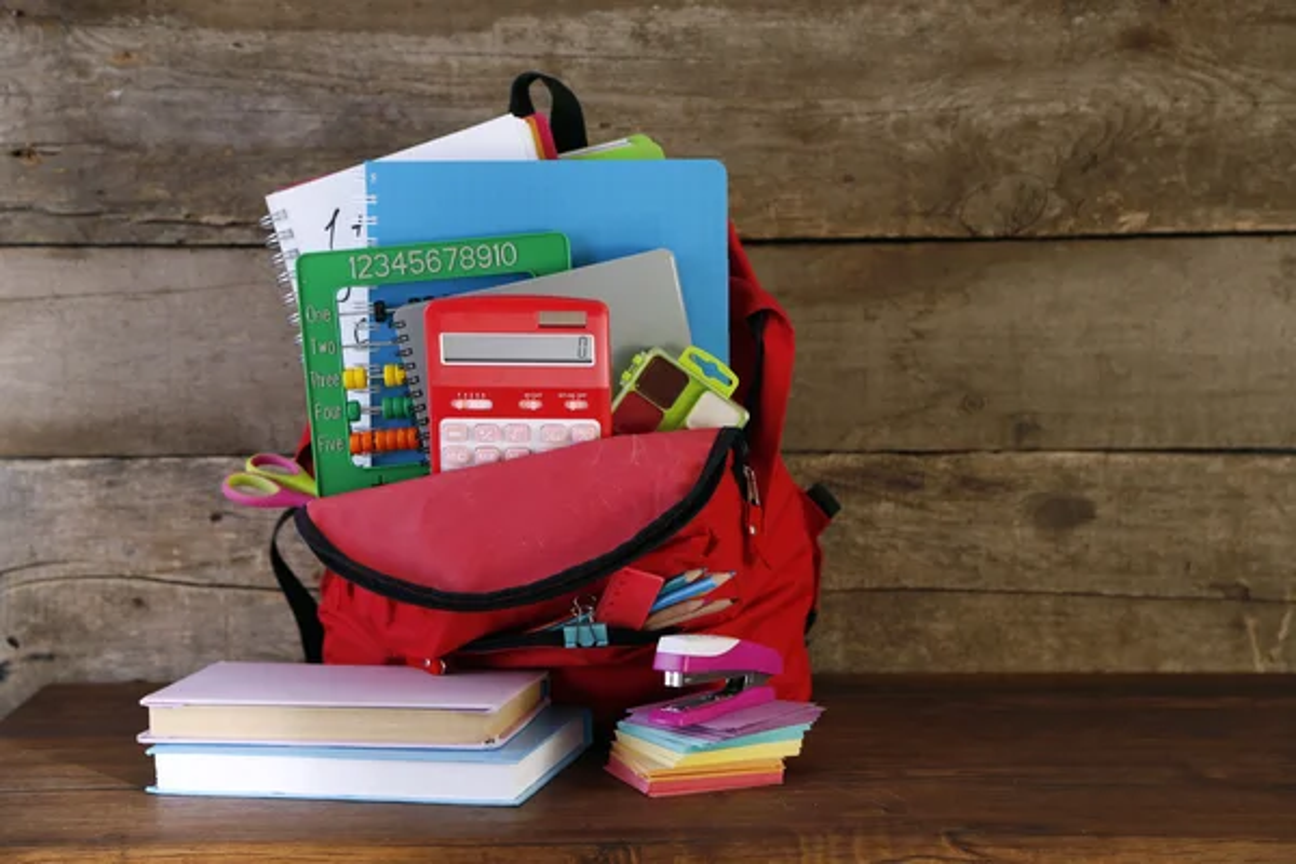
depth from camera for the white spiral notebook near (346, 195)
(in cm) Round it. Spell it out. One hundred twenty-seven centimetres.
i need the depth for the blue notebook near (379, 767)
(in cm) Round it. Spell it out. One hundred thirteen centimetres.
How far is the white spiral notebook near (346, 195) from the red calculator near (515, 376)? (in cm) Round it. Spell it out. Eighteen centimetres.
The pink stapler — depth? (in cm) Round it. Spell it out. One hundred fourteen centimetres.
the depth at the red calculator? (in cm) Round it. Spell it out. One hundred seventeen centimetres.
